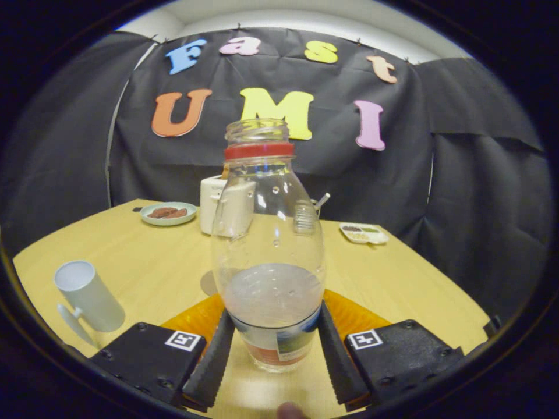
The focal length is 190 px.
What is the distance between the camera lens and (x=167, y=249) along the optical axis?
1.158 ft

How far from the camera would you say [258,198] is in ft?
0.284

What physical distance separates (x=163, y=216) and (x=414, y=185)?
3.708ft

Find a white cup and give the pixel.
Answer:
[88, 297]

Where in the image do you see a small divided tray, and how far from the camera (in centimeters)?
[364, 233], 57.2 centimeters

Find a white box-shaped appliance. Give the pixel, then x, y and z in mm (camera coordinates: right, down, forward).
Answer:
[211, 202], at (-169, -22, 456)

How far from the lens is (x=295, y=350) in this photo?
0.102 m

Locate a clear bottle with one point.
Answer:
(269,244)

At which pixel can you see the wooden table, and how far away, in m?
(158,262), 0.303 m

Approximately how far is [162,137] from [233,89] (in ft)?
1.472

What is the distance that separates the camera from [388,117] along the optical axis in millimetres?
750

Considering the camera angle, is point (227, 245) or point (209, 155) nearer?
point (227, 245)

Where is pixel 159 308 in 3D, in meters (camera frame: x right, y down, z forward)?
(-0.166, 0.157, 0.192)

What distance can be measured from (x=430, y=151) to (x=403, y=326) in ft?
3.755

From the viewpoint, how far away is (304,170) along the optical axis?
0.800 metres

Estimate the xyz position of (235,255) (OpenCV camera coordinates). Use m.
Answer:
(-0.021, 0.025, 0.088)

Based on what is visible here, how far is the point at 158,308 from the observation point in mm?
191

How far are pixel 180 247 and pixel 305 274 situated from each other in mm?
359

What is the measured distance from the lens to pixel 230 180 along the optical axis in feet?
0.303

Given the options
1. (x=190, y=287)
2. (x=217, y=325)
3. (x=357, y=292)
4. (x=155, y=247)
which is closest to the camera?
(x=217, y=325)

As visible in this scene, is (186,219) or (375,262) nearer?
(375,262)

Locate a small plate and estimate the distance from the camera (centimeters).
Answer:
[168, 213], 58.2 centimeters

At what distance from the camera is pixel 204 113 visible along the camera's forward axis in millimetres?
765
